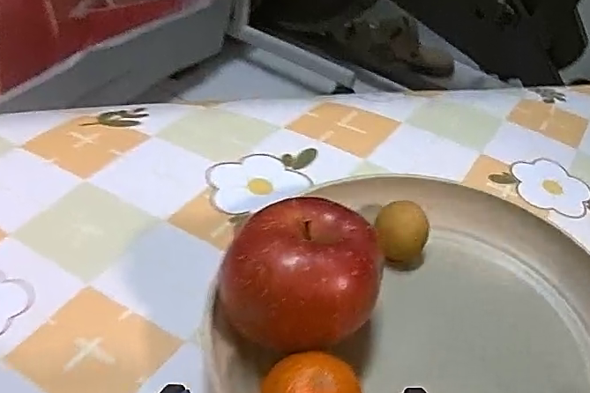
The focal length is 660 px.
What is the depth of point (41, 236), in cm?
30.7
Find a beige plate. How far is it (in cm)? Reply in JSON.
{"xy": [503, 328], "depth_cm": 29.4}
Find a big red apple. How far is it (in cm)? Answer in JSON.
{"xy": [302, 272], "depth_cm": 23.2}
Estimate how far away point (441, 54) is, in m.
1.407
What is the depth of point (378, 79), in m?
1.351
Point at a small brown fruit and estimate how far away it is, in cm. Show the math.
Position in the image: (404, 228)
Edges: (394, 202), (414, 264)
Size in pixels = sqrt((414 - 394)^2 + (264 - 202)^2) = 65 px
Actual size ≈ 3.1 cm
Depth = focal length * actual size / size in pixels = 660 * 3.1 / 65 = 31.5 cm
